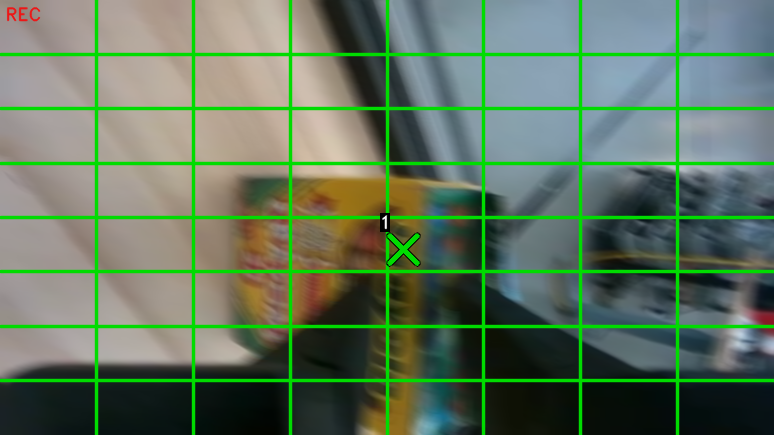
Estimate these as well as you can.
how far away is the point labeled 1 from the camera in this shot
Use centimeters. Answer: 9.9 centimeters
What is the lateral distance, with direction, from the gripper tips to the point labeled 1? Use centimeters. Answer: Left 0.5 centimeters
